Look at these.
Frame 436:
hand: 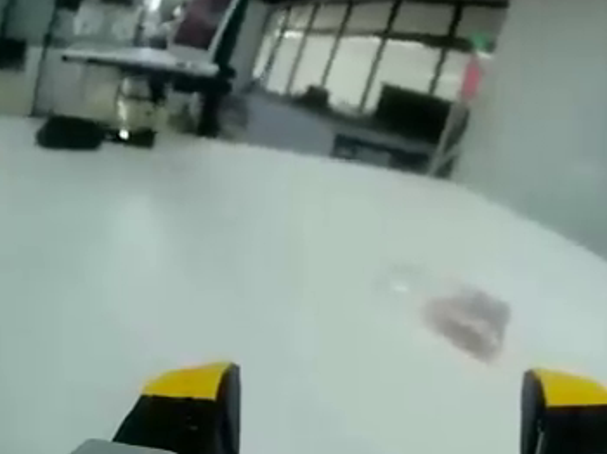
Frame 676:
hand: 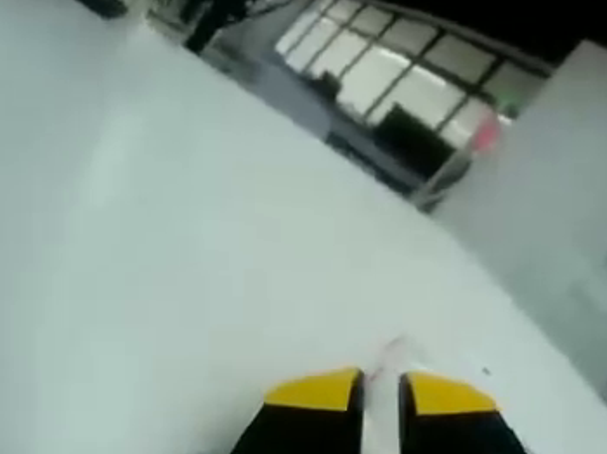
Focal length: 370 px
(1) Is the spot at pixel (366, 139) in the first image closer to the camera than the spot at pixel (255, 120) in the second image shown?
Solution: Nope
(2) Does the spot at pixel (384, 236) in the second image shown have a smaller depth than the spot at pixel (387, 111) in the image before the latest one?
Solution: Yep
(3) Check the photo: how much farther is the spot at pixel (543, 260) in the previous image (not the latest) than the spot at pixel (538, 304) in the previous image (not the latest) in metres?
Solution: 0.18
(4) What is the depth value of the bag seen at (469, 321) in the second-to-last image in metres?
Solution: 0.30
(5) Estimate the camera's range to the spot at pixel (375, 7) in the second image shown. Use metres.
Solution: 4.42
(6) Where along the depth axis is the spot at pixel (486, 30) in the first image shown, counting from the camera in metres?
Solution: 2.79
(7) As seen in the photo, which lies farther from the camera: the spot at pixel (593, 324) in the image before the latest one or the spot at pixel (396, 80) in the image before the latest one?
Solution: spot at pixel (396, 80) in the image before the latest one
